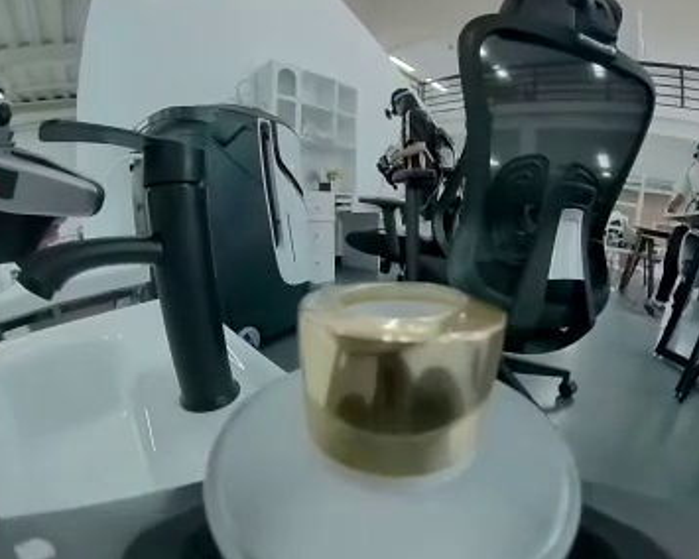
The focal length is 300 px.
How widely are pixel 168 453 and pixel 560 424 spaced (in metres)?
1.03

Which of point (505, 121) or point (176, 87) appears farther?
point (176, 87)

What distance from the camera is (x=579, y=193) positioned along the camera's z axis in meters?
0.50

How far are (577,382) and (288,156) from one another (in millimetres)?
1594

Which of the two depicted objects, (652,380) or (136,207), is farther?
(136,207)

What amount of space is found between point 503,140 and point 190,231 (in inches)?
23.50

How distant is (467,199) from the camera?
1.993 ft

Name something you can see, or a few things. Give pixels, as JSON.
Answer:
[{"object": "bottle", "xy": [388, 510]}, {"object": "gold cap", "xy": [402, 372]}]

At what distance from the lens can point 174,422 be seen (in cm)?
19.5

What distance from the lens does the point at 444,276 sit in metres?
0.74

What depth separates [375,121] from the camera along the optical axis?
314.8cm

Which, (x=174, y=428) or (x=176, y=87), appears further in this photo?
(x=176, y=87)

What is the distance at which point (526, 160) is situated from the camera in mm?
558

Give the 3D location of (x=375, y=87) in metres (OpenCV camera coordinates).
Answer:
(0.232, -2.149, 3.090)

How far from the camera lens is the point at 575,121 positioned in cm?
50.9

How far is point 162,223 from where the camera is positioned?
0.17 metres

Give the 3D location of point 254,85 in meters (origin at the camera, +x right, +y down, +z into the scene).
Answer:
(-0.816, -1.635, 2.322)

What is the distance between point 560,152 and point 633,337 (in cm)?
155.3
